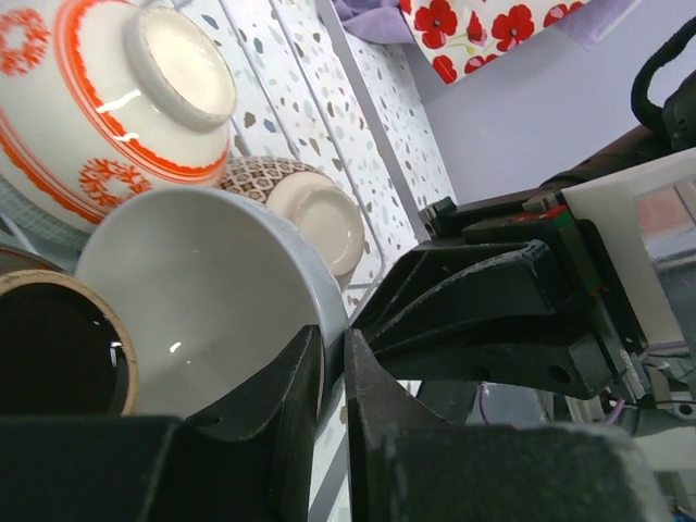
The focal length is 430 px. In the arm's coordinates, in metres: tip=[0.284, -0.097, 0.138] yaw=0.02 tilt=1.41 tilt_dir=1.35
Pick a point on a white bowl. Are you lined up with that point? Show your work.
White bowl: pixel (196, 305)
Where the gripper would land, going straight down: (245, 351)
Gap right in the image ≈ -0.016 m
Gap up in the image ≈ 0.018 m
Image right, in the arm's axes = (cos(yaw), sin(yaw)) = (cos(0.02), sin(0.02)) = (1.000, 0.020)
Image up, in the arm's axes = (-sin(yaw), cos(yaw)) = (-0.020, 1.000)
Move = gap right · image right + gap up · image up = -0.016 · (1.000, 0.020) + 0.018 · (-0.020, 1.000) = (-0.016, 0.018) m
Target = tip + move = (0.284, -0.097) + (-0.016, 0.018) = (0.268, -0.079) m
Distance to move = √((-0.016)² + 0.018²) = 0.024 m
Lined up (within 0.02 m)? 0.024 ≥ 0.02, so no
